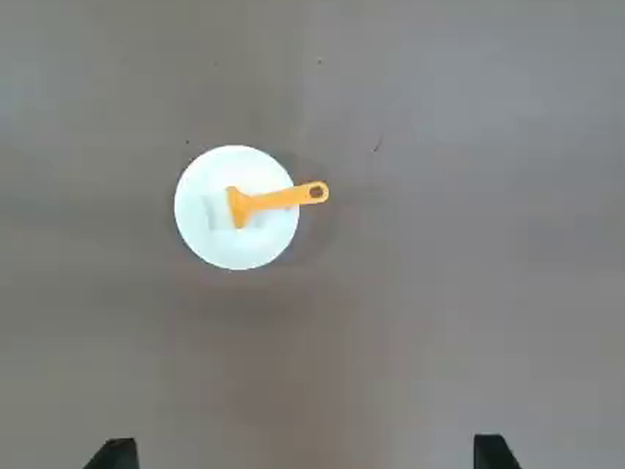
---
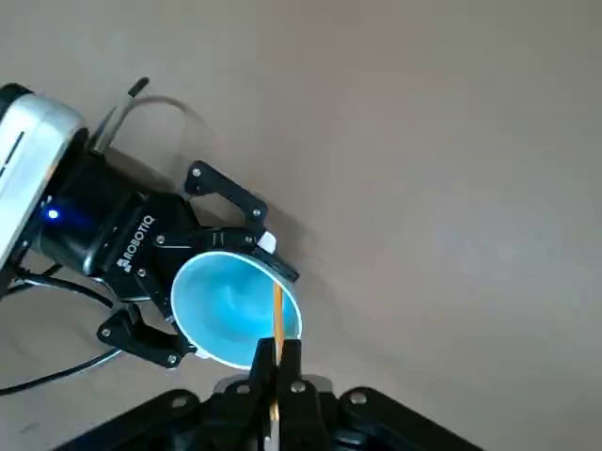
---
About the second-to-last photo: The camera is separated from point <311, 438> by 63.1cm.
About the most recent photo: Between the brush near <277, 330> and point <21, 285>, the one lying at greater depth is point <21, 285>.
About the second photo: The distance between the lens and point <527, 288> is 29.3cm.
